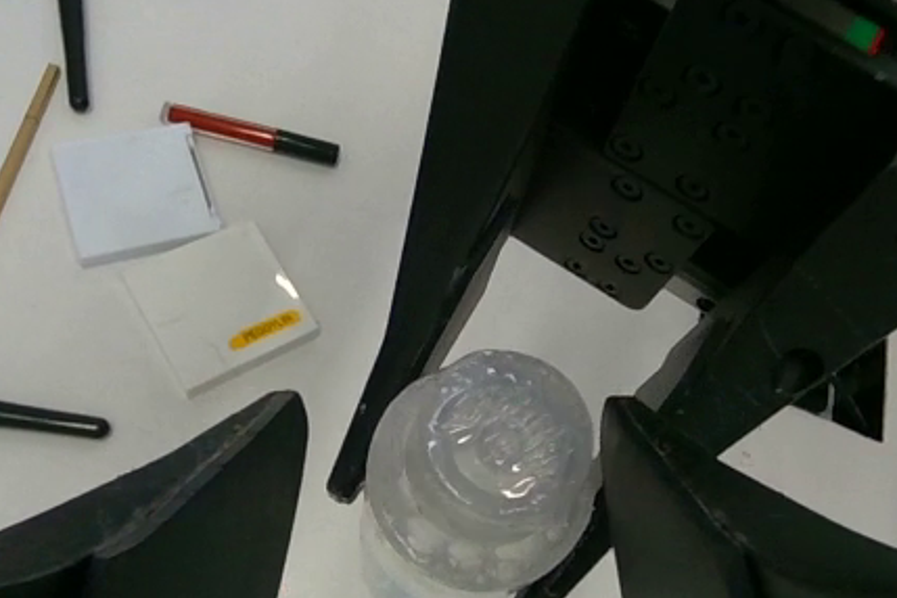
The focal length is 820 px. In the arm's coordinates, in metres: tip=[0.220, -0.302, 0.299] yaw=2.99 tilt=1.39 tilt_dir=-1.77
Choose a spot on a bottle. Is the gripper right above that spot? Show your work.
Bottle: at (479, 463)
Going straight down, the gripper lands at: (453, 411)
Offset right in the picture: about -0.002 m
Offset up in the picture: about -0.020 m
Picture right, in the arm's axes = (cos(yaw), sin(yaw)) = (cos(2.99), sin(2.99)) = (-0.989, 0.151)
Picture up, in the arm's axes = (-sin(yaw), cos(yaw)) = (-0.151, -0.989)
Move = offset right * picture right + offset up * picture up = -0.002 * (-0.989, 0.151) + (-0.020) * (-0.151, -0.989) = (0.005, 0.019) m
New position = tip + move = (0.220, -0.302) + (0.005, 0.019) = (0.225, -0.283) m
Distance to move = sqrt(0.005^2 + 0.019^2) = 0.01965 m
Lined up (within 0.02 m)? 0.01965 < 0.02, so yes
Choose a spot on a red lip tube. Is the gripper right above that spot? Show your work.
Red lip tube: at (274, 139)
Going straight down, the gripper lands at: (453, 411)
Offset right in the picture: about -0.053 m
Offset up in the picture: about 0.266 m
Picture right, in the arm's axes = (cos(yaw), sin(yaw)) = (cos(2.99), sin(2.99)) = (-0.989, 0.151)
Picture up, in the arm's axes = (-sin(yaw), cos(yaw)) = (-0.151, -0.989)
Move = offset right * picture right + offset up * picture up = -0.053 * (-0.989, 0.151) + 0.266 * (-0.151, -0.989) = (0.012, -0.271) m
New position = tip + move = (0.220, -0.302) + (0.012, -0.271) = (0.232, -0.573) m
Distance to move = sqrt(0.012^2 + (-0.271)^2) = 0.271 m
Lined up (within 0.02 m)? 0.271 >= 0.02, so no
